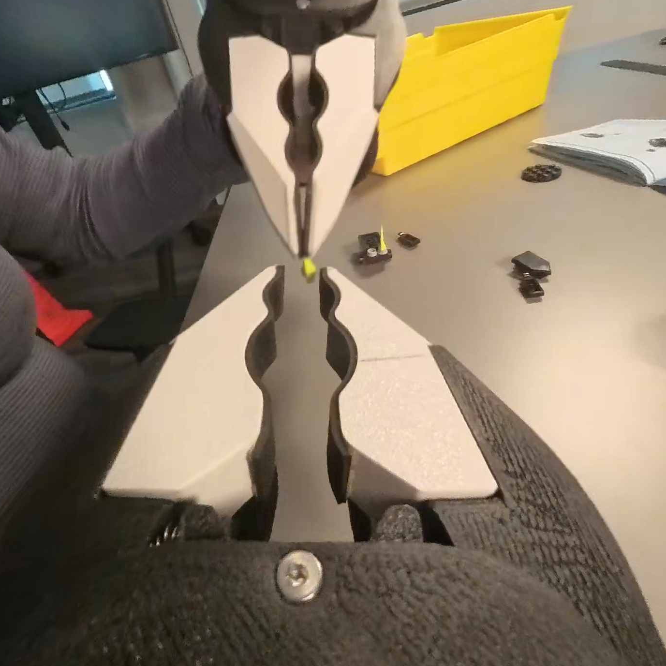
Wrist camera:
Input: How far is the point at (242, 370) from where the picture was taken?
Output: It's roughly 88 mm from the lens.
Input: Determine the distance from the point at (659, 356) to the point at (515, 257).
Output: The distance is about 97 mm.
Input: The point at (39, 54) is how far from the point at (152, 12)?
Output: Roughly 414 mm.
